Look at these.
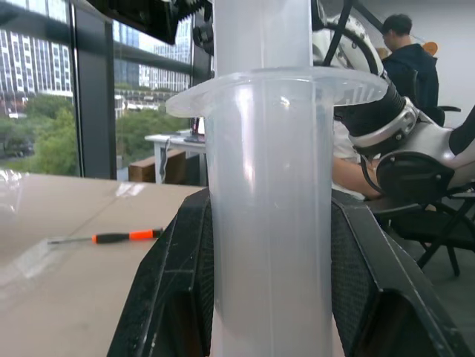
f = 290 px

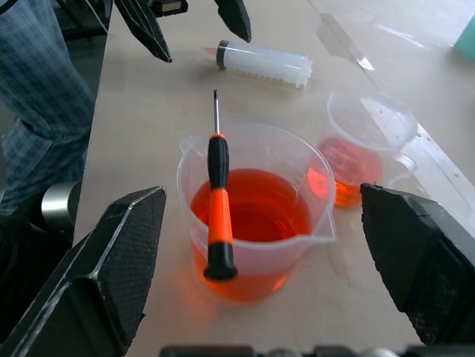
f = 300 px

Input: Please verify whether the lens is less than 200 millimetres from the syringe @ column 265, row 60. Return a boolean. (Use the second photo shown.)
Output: False
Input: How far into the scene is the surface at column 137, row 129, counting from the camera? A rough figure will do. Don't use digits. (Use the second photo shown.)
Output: Three hundred forty-six millimetres
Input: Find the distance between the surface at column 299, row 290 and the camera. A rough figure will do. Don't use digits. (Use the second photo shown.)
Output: Two hundred thirty-one millimetres
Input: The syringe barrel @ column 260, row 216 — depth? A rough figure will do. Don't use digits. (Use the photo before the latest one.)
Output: Seventy-seven millimetres
